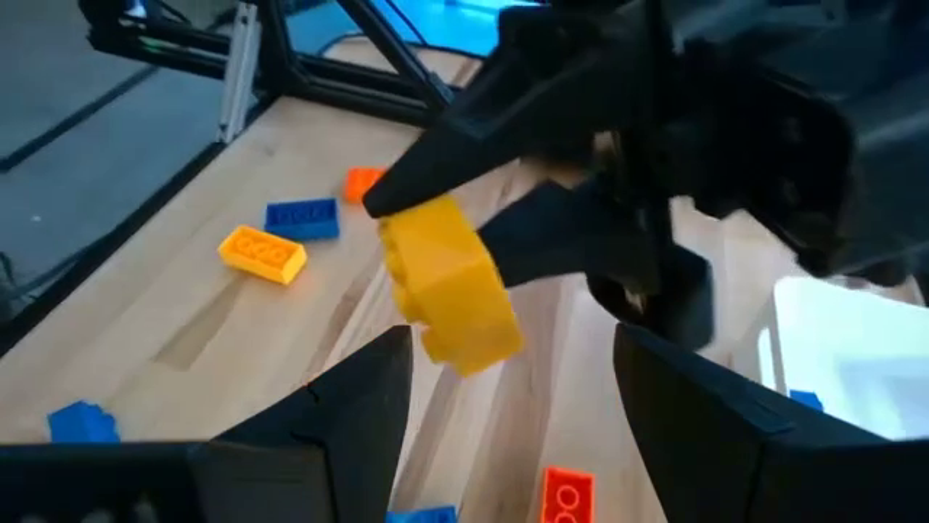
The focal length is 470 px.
If the gripper moved right, as seen from its wrist camera, would that carry it toward the orange-yellow block at 259,253?
=> no
If the wrist rolled 180 degrees so the camera is upside down, would the red block at 566,484 show up to the right or left of the orange-yellow block at 259,253?
=> left
If someone pokes the left side of the blue brick at 298,220 from the camera's perspective, does it slide closer or farther with respect to the red block at 566,484?
=> closer
Suppose the photo is turned upside down. Does the orange-yellow block at 259,253 end up nearer the bottom than the red block at 566,484?
=> yes
